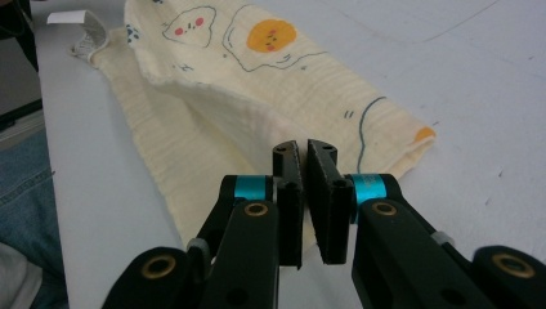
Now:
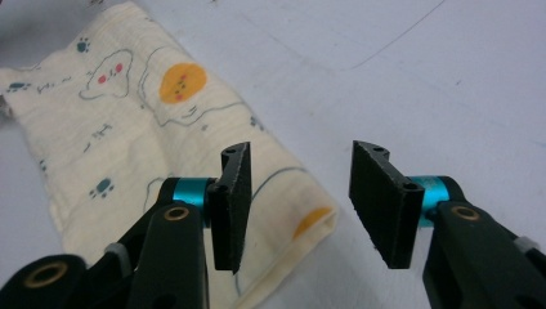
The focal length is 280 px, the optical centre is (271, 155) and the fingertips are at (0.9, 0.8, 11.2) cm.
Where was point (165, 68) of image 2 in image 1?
[253, 23]
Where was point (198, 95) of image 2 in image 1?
[291, 46]
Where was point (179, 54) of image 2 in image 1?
[267, 12]
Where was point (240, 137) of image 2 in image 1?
[338, 73]
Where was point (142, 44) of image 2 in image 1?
[227, 2]
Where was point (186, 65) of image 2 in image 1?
[274, 21]
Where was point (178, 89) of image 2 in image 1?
[269, 41]
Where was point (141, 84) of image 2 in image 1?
[226, 36]
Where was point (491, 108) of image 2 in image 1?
out of view
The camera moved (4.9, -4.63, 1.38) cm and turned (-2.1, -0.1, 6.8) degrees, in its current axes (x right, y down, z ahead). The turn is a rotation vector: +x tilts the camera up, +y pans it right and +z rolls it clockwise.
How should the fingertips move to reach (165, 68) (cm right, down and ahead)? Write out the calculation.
Match in image 1: (253, 23)
Lens distortion: small
Without the rotation = (253, 23) rotated by (2.1, 0.1, -6.8) degrees = (237, 13)
Disparity in x = 237 − 165 = 72 px
Pixels from centre = 237 − 271 = -34 px
Depth = (focal length × move right − pixels from centre × move ahead) / disparity = (280 × 4.9 − (-34) × 1.38) / 72 = (1372 − (-46.92)) / 72 = 1418.92 / 72 = 19.7 cm
Right of the camera = (x − centre x) × depth / focal length = (165 − 271) × 19.7 / 280 = -7.5 cm
Down from the camera = (y − centre y) × depth / focal length = (68 − 155) × 19.7 / 280 = -6.1 cm
Offset = (right, down, depth) − fingertips = (-7.5, -6.1, 19.7) − (0.9, 0.8, 11.2) = (-8.4, -6.9, 8.5) cm
Between the fingers? no
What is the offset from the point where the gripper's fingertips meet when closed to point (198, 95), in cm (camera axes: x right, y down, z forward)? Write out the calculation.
Match in image 1: (291, 46)
Lens distortion: small
Without the rotation = (291, 46) rotated by (2.1, 0.1, -6.8) degrees = (278, 32)
Disparity in x = 278 − 198 = 80 px
Pixels from centre = 278 − 271 = 7 px
Depth = (focal length × move right − pixels from centre × move ahead) / disparity = (280 × 4.9 − 7 × 1.38) / 80 = (1372 − 9.66) / 80 = 1362.34 / 80 = 17.0 cm
Right of the camera = (x − centre x) × depth / focal length = (198 − 271) × 17.0 / 280 = -4.4 cm
Down from the camera = (y − centre y) × depth / focal length = (95 − 155) × 17.0 / 280 = -3.6 cm
Offset = (right, down, depth) − fingertips = (-4.4, -3.6, 17.0) − (0.9, 0.8, 11.2) = (-5.3, -4.4, 5.8) cm
Between the fingers? no
